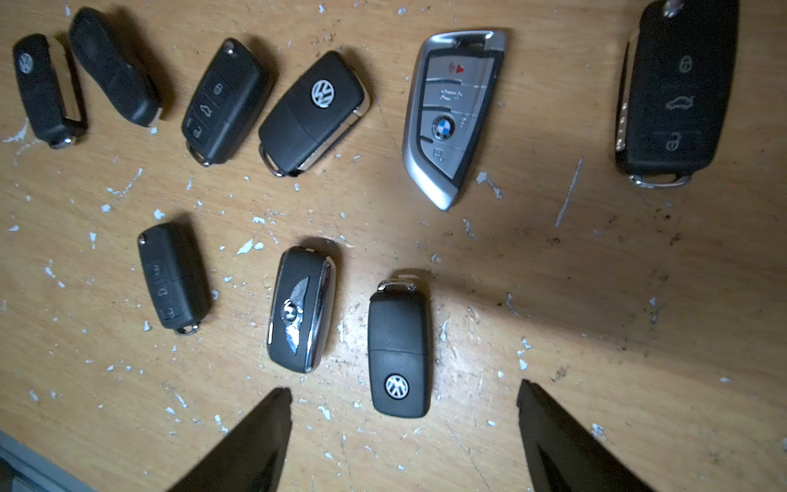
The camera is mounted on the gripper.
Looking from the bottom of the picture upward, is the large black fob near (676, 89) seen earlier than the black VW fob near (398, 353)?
No.
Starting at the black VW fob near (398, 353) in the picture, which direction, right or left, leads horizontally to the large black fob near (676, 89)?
Right.
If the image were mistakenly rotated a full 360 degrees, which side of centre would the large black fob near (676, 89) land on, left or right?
Right.
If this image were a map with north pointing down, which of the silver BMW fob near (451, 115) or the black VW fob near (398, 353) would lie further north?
The black VW fob.
